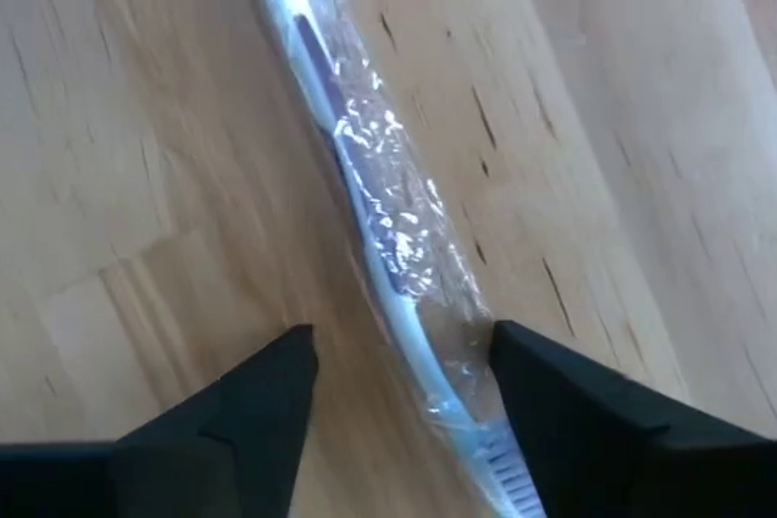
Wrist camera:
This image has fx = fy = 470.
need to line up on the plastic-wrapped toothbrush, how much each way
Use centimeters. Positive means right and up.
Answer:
[+1.6, -2.0]
